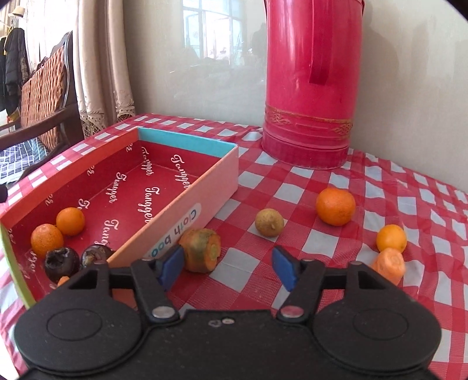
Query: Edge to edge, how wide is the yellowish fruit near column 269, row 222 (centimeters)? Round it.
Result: 3
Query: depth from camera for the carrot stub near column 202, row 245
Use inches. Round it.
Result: 6
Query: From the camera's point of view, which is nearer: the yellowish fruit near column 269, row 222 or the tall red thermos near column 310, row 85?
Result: yellowish fruit
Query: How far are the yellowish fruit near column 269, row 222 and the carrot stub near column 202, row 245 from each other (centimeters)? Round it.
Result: 6
